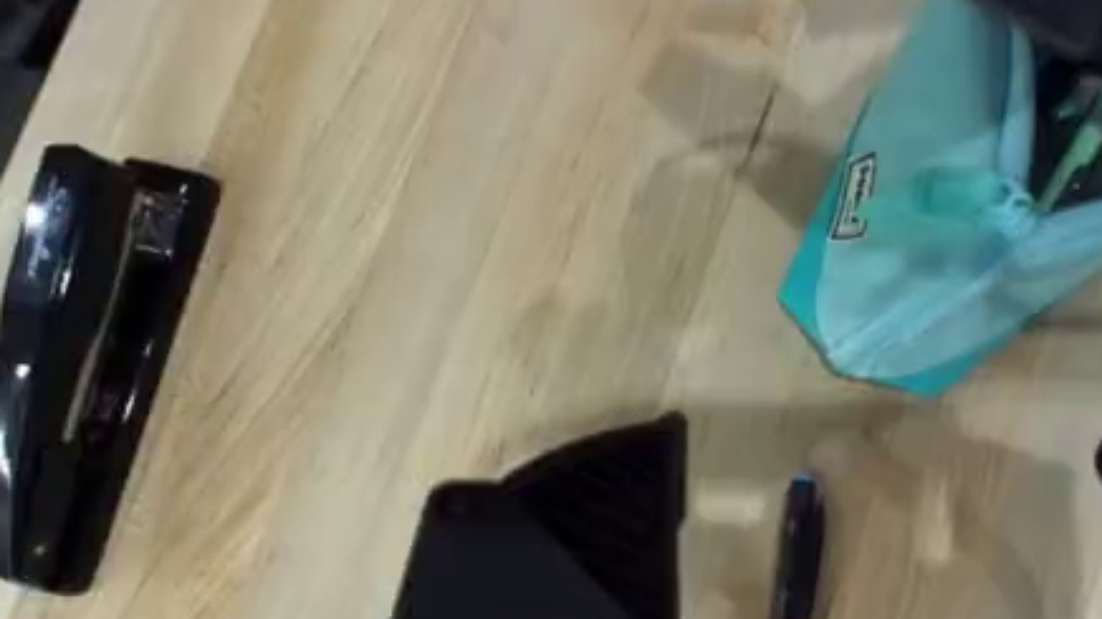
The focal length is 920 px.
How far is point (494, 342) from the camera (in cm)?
38.5
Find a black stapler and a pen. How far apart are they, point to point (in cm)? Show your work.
Black stapler: at (82, 362), depth ~ 36.1 cm
Pen: at (789, 592), depth ~ 35.7 cm
Difference across the image ~ 29.1 cm
Depth difference = 36.1 - 35.7 = 0.4 cm
Distance = sqrt(difference across the image**2 + depth difference**2) = sqrt(29.1**2 + 0.4**2) = 29.1 cm
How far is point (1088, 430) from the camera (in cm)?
36.0
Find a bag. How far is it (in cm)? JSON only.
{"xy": [949, 231], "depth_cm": 28.4}
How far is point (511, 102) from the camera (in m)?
0.398
